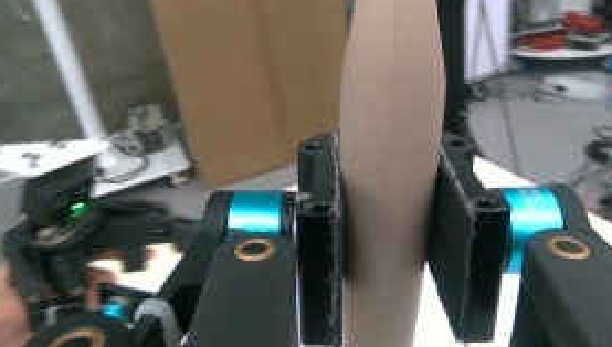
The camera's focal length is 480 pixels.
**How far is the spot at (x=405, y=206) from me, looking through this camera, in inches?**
~3.4 in

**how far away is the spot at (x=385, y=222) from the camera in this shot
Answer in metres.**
~0.088 m

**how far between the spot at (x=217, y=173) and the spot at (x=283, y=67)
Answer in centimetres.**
~52.3 cm

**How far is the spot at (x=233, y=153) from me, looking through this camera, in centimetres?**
~203.2 cm

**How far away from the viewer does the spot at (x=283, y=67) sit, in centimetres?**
~196.0 cm

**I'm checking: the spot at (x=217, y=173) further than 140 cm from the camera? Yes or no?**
yes

